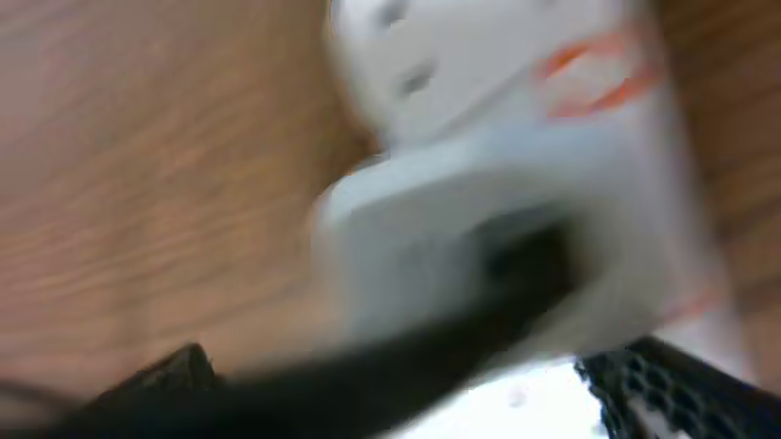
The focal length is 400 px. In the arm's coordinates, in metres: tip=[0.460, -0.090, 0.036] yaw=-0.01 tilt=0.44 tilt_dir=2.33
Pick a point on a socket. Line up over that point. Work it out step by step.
Socket: pixel (442, 73)
Going straight down, the gripper lands at: (427, 302)
Gap right in the image ≈ 0.008 m
Gap up in the image ≈ 0.071 m
Image right, in the arm's axes = (cos(yaw), sin(yaw)) = (cos(-0.01), sin(-0.01)) = (1.000, -0.010)
Image up, in the arm's axes = (-sin(yaw), cos(yaw)) = (0.010, 1.000)
Move = gap right × image right + gap up × image up = 0.008 × (1.000, -0.010) + 0.071 × (0.010, 1.000) = (0.009, 0.071) m
New position = tip + move = (0.460, -0.090) + (0.009, 0.071) = (0.469, -0.019) m
Distance to move = √(0.009² + 0.071²) = 0.072 m
Lined up already (within 0.02 m)? 0.072 ≥ 0.02, so no
